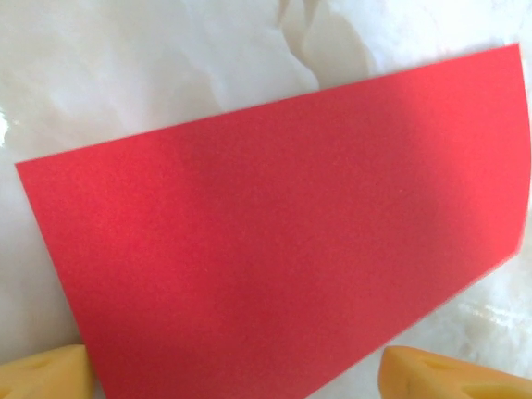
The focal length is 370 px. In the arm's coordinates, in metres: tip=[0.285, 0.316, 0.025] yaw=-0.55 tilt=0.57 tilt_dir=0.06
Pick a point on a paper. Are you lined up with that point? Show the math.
Paper: pixel (282, 250)
Spot straight below the gripper: (212, 339)
Offset right in the picture ≈ 0.025 m
Offset up in the picture ≈ 0.025 m
Picture right, in the arm's axes = (cos(yaw), sin(yaw)) = (cos(-0.55), sin(-0.55)) = (0.853, -0.523)
Picture up, in the arm's axes = (-sin(yaw), cos(yaw)) = (0.523, 0.853)
Move = offset right × picture right + offset up × picture up = 0.025 × (0.853, -0.523) + 0.025 × (0.523, 0.853) = (0.034, 0.008) m
Goal = tip + move = (0.285, 0.316) + (0.034, 0.008) = (0.319, 0.324) m
Length of the move = √(0.034² + 0.008²) = 0.035 m
Lined up (within 0.02 m)? 0.035 ≥ 0.02, so no
